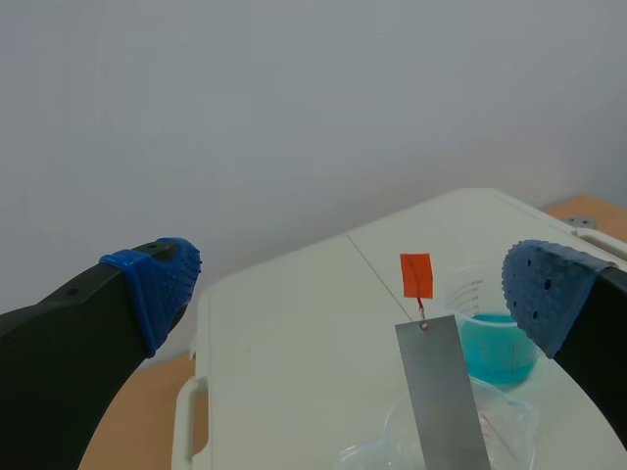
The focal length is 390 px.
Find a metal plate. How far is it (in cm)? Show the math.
Position in the image: (438, 381)
Endpoints: (412, 404), (472, 391)
Size in the image = √((472 - 412)² + (404 - 391)²) = 61 px
True size ≈ 4.2 cm
Distance from the camera = focal length · true size / size in the image = 390 · 4.2 / 61 = 26.9 cm
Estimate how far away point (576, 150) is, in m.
0.841
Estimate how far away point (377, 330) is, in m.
0.443
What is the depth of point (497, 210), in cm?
58.8
